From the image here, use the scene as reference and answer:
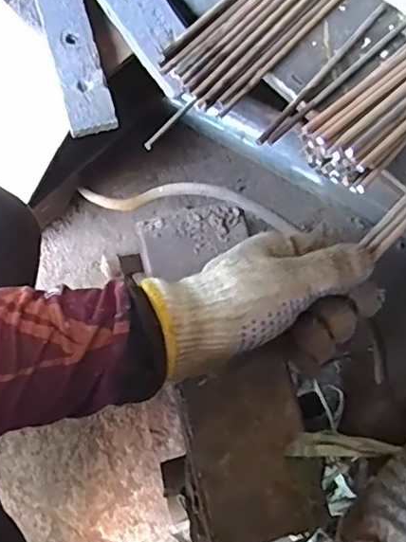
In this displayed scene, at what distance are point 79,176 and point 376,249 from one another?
1.547 ft

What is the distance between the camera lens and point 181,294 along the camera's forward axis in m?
0.352

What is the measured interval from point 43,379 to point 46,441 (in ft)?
1.472

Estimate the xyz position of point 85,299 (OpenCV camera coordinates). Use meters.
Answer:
(-0.072, 0.017, 0.344)

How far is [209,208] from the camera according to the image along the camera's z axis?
1.682ft

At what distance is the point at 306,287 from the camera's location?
346 millimetres

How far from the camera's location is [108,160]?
30.89 inches

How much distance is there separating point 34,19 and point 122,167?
260mm

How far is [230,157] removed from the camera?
0.849 m

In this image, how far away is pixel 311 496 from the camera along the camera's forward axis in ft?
1.522

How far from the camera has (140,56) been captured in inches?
23.43

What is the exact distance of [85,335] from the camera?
0.331 meters

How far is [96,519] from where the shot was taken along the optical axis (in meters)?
0.717

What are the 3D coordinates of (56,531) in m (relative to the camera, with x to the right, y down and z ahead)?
(-0.186, 0.327, 0.710)

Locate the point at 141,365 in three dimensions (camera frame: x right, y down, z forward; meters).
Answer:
(-0.038, 0.057, 0.343)
